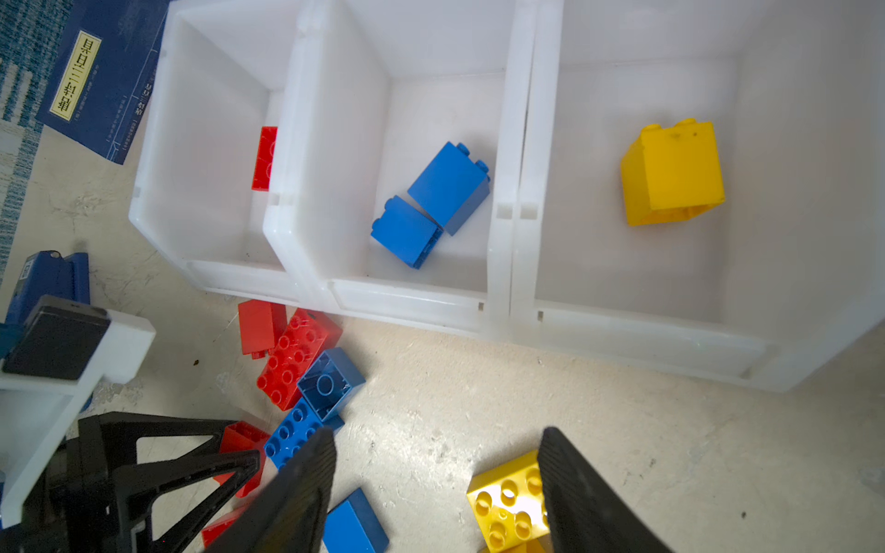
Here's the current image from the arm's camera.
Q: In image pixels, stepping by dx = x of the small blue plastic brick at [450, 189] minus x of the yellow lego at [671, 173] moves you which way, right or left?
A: left
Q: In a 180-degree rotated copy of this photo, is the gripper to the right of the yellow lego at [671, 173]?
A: yes
